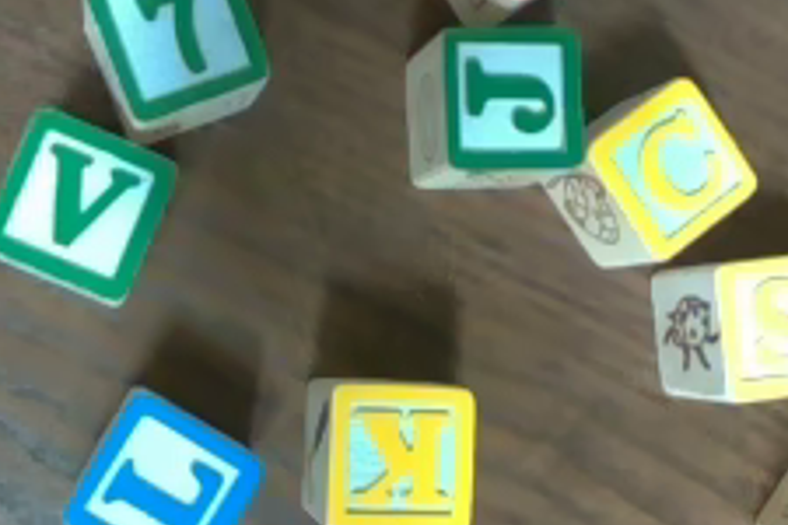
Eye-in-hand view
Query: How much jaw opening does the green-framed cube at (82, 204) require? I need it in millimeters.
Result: 29 mm or so.
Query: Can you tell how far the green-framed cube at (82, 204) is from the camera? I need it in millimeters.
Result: 221 mm.
